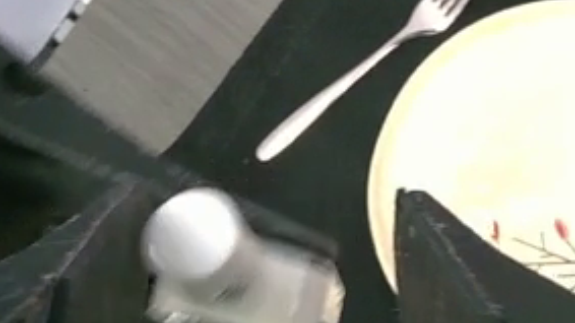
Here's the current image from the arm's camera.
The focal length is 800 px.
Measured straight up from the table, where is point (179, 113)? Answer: approximately 0.0 cm
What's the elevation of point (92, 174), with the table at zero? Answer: approximately 32.4 cm
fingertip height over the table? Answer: approximately 31.6 cm
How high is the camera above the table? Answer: approximately 44.2 cm
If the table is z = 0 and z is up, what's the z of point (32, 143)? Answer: approximately 33.6 cm
